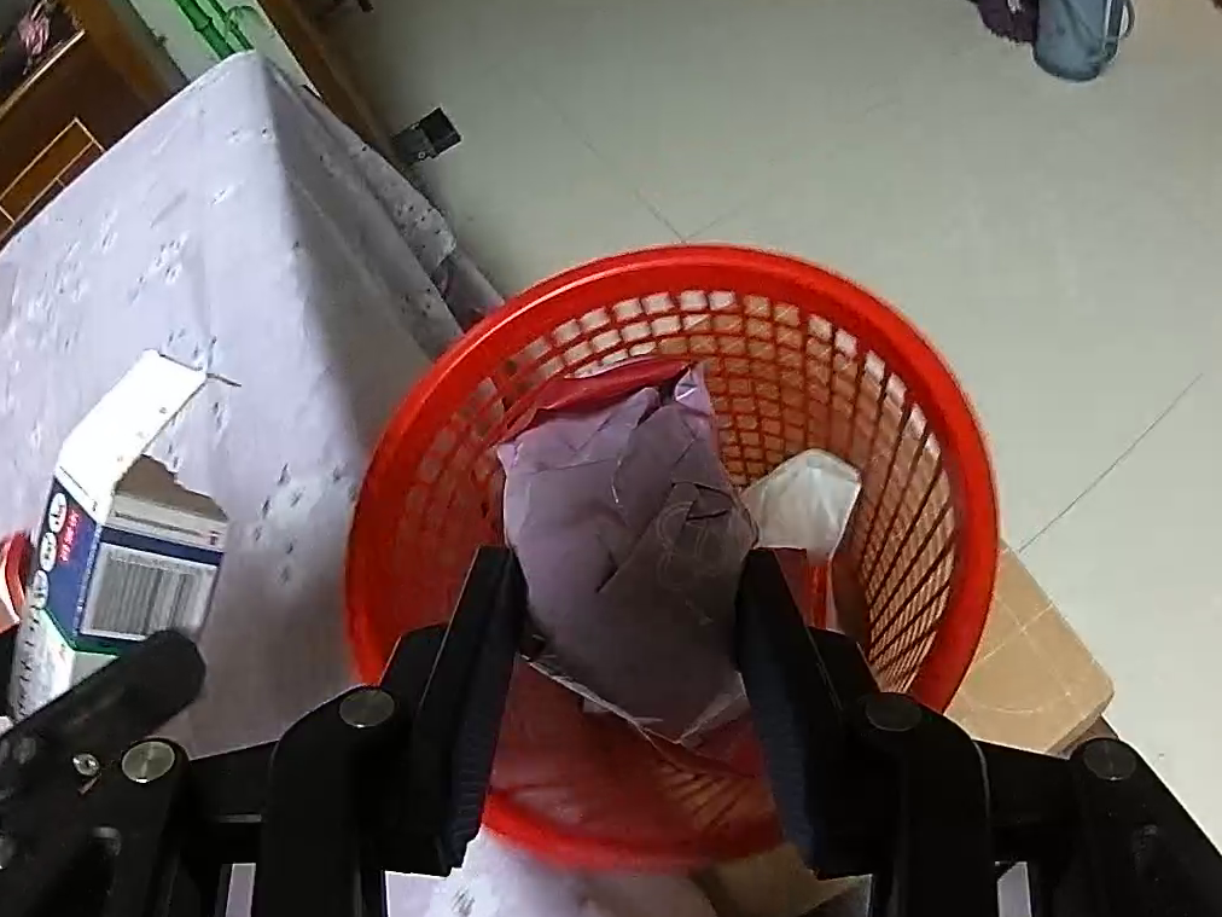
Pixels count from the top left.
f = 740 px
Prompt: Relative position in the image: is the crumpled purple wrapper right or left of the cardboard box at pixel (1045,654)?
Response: Left.

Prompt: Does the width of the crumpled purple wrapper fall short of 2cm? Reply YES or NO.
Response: NO.

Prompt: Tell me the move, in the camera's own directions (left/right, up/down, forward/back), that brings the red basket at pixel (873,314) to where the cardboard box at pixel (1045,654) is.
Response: 13.0cm to the right / 15.9cm down / 7.6cm forward.

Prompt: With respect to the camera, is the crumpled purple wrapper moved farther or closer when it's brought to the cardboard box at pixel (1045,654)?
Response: Farther.

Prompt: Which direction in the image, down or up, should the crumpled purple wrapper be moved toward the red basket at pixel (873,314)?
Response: Up.

